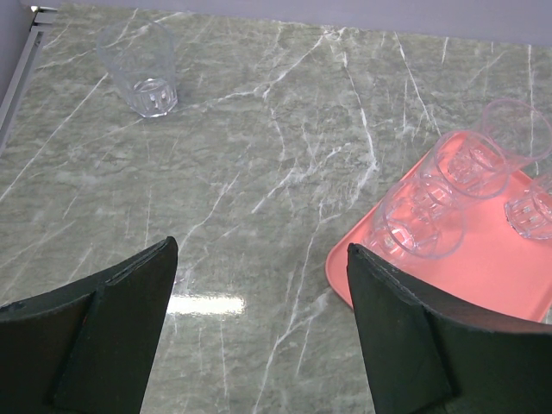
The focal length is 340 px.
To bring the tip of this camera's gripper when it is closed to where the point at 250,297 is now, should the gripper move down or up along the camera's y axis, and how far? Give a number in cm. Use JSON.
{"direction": "down", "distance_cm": 7.9}

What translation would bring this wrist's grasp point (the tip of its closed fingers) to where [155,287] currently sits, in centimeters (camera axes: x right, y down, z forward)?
(-3.8, 1.1, -2.5)

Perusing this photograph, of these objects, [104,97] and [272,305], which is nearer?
[272,305]

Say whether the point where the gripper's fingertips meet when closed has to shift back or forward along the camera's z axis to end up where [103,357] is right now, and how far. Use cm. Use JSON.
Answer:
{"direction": "back", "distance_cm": 6.1}

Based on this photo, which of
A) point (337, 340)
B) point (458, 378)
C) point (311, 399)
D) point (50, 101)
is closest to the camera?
point (458, 378)

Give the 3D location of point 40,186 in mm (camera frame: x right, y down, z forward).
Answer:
(-278, -27, 396)

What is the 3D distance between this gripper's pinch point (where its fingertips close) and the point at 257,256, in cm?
24.2

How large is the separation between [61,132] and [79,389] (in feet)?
1.44

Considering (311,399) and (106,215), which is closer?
(311,399)

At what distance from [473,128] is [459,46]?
169 millimetres

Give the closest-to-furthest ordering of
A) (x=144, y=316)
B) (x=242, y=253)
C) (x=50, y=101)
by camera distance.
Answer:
1. (x=144, y=316)
2. (x=242, y=253)
3. (x=50, y=101)

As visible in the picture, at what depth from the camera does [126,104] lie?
45.2 centimetres

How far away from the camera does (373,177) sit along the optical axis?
1.454ft

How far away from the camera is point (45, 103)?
44.2 centimetres

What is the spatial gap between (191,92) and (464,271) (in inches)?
16.63

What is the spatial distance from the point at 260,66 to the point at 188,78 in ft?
0.35

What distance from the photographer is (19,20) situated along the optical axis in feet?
1.65

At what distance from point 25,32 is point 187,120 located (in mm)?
311

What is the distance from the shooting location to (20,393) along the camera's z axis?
0.208 ft

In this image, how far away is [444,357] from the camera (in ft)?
0.21

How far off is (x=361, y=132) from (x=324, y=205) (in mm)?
128

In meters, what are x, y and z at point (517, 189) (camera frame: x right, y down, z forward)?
(0.329, -0.027, 0.454)

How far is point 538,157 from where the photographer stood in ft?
1.58

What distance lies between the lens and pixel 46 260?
1.196ft

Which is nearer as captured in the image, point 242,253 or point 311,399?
point 311,399

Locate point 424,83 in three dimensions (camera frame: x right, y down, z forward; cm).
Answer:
(23.2, -19.5, 51.8)

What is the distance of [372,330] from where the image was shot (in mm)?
111
